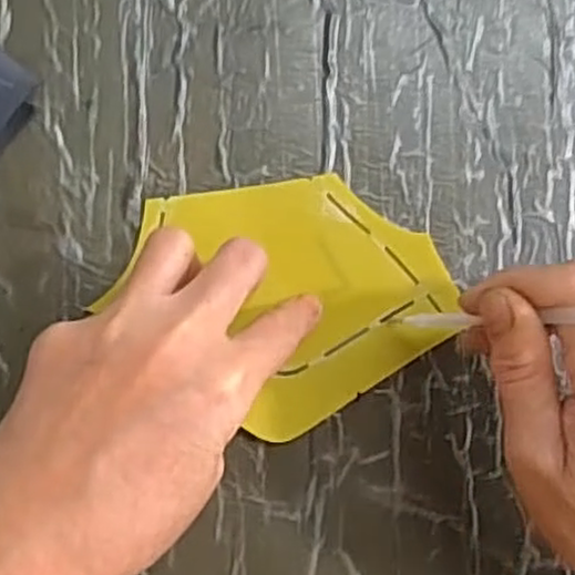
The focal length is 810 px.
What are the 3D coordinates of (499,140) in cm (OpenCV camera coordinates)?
(9.4, -6.5, 35.0)

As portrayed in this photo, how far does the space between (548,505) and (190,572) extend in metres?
0.148

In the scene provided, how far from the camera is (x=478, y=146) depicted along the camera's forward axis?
34.9 centimetres

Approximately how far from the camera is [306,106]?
0.343m

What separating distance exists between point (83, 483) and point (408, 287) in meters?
0.159

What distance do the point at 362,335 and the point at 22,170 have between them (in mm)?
155

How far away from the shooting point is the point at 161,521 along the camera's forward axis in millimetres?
254

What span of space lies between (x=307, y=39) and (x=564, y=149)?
0.123 meters

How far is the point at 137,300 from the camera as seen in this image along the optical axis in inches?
10.54

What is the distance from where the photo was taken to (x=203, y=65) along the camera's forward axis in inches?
13.41

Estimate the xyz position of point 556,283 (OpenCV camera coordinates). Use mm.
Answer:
(90, -2, 263)

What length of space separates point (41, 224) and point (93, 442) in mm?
119

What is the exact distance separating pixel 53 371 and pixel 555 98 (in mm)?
241

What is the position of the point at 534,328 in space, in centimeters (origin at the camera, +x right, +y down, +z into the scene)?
(8.3, 1.4, 26.6)

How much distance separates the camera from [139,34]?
339 mm

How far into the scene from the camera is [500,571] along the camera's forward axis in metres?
0.340

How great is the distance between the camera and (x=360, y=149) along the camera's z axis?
34.6 cm

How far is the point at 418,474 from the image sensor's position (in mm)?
341
